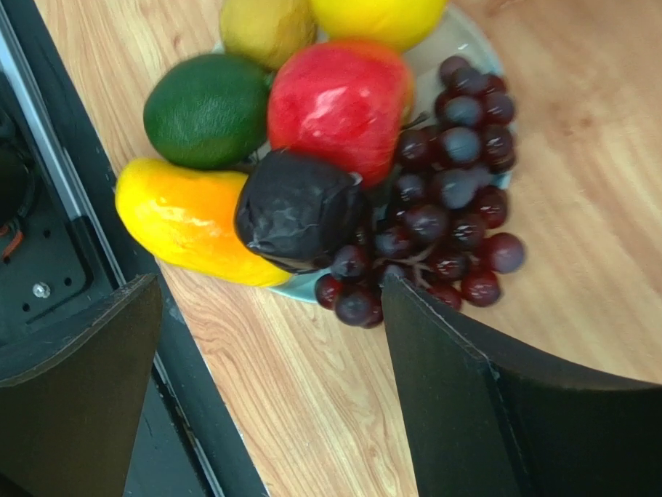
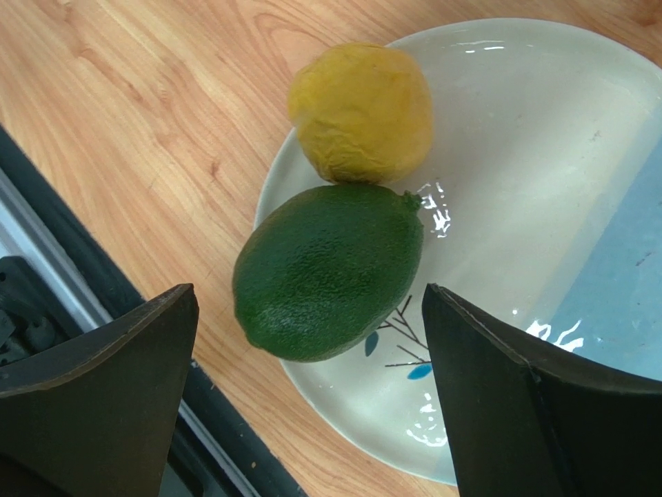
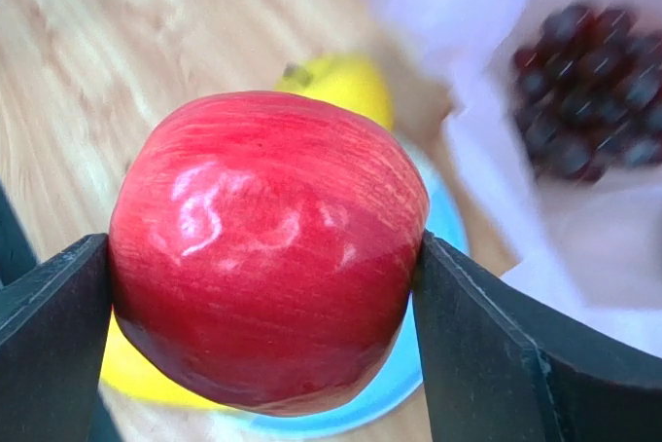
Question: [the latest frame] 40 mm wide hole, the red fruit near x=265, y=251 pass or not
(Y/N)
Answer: N

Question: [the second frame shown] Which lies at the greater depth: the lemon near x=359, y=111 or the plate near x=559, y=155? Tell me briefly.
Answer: The plate, I'd say.

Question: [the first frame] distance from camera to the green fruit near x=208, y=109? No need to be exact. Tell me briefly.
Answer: Roughly 254 mm from the viewpoint.

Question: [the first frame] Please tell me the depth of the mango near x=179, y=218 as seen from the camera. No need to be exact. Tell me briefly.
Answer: 258 mm, roughly.

